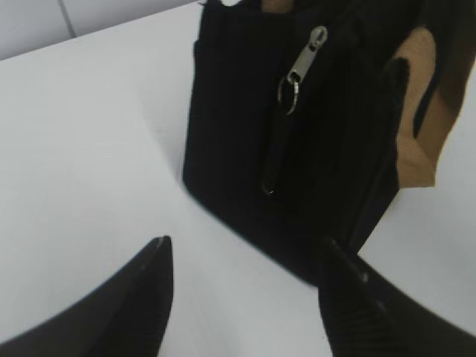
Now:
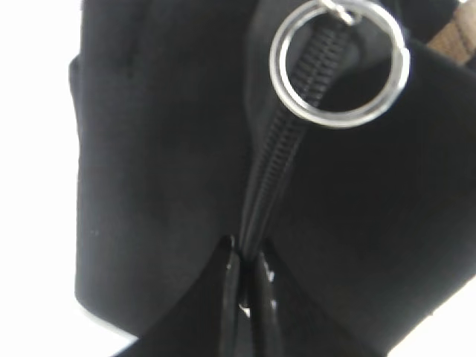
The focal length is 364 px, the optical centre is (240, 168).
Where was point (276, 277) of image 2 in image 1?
on the gripper
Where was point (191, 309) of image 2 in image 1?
on the gripper
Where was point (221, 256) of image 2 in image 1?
on the gripper
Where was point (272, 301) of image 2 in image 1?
on the gripper
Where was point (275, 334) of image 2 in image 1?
on the gripper
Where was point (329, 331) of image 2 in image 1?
on the gripper
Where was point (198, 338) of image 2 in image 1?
on the gripper
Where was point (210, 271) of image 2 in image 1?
on the gripper
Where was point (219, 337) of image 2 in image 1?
on the gripper
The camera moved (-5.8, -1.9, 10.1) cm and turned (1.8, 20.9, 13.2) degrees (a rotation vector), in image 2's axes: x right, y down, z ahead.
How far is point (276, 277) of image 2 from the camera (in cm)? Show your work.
Same point in image 1: it moves with the camera, so can't triangulate
Depth by eye ~ 9.0 cm
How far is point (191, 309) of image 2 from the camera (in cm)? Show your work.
Same point in image 1: it moves with the camera, so can't triangulate
Depth by eye ~ 7.7 cm
